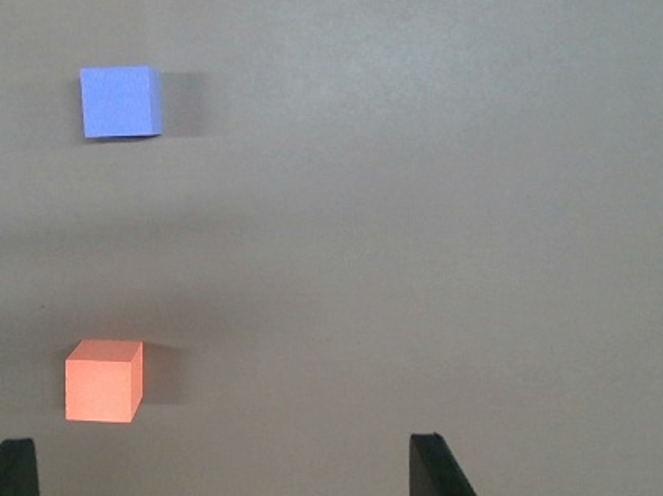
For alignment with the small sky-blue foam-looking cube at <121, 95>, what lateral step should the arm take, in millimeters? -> 111 mm to the left
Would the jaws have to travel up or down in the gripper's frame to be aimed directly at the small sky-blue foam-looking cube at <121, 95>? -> up
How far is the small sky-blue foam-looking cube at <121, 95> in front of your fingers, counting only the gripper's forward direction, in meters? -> 0.405 m
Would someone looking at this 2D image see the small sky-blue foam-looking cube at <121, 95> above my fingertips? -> yes
